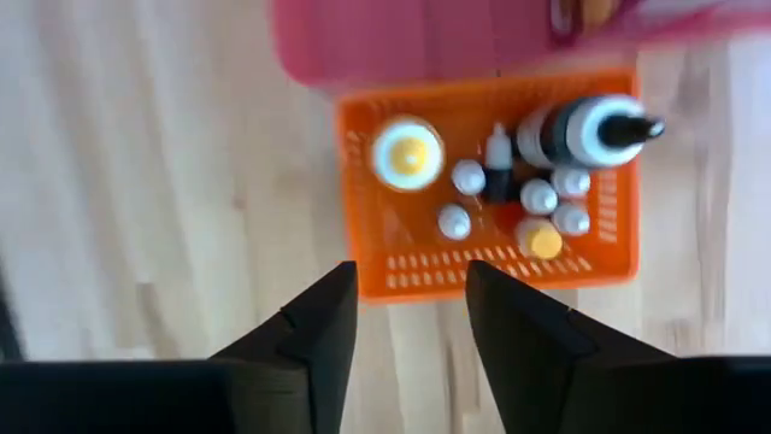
If the camera had to dodge the yellow cap at pixel <545, 239>, which way should it dodge, left or right? left
Where should a robot be, left or right of the dark white-capped bottle at pixel <590, 133>, to push it away from the side edge of the picture it's nearest? right
